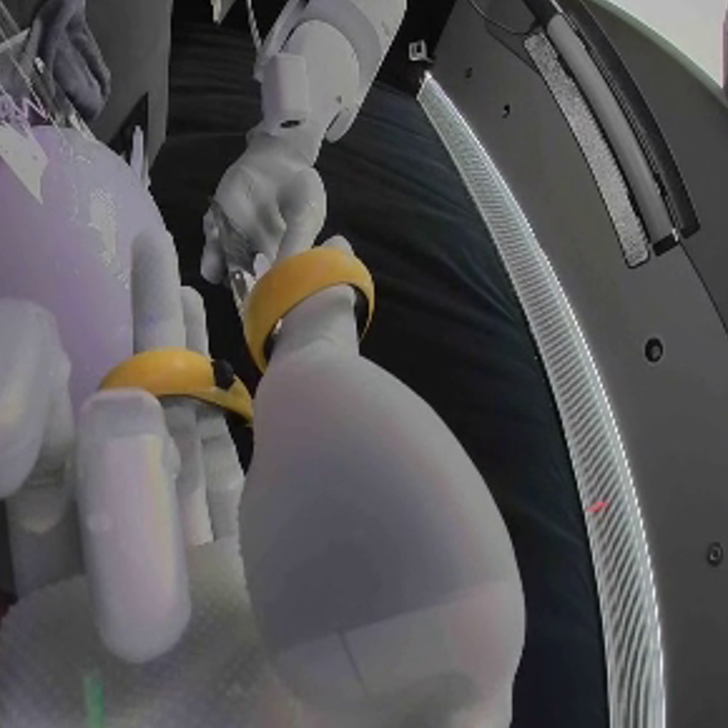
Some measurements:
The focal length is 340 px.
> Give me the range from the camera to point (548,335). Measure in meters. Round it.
The estimated depth of point (548,335) from the camera is 1.5 m.
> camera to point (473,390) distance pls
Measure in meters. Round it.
Point (473,390) is at a depth of 1.2 m.
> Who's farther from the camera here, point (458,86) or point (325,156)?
Checking point (458,86) against point (325,156), the farther from the camera turns out to be point (458,86).
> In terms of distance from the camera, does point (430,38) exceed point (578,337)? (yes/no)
yes
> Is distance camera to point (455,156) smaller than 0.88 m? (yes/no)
no
